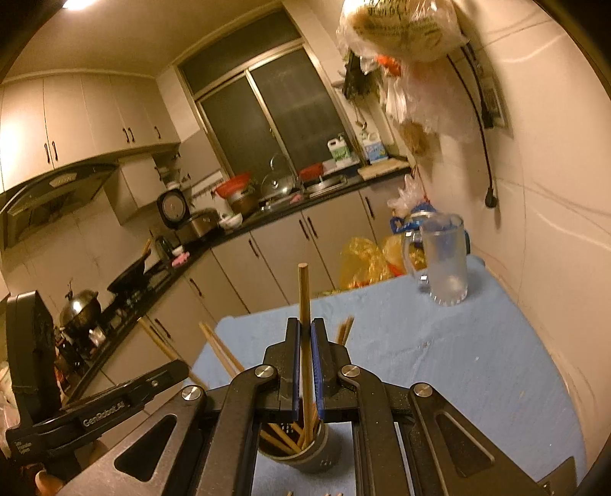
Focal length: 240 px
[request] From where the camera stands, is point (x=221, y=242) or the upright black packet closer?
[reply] not in this picture
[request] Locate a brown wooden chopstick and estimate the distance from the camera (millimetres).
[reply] (x=304, y=294), 116 mm
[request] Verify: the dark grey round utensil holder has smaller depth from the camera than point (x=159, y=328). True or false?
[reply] true
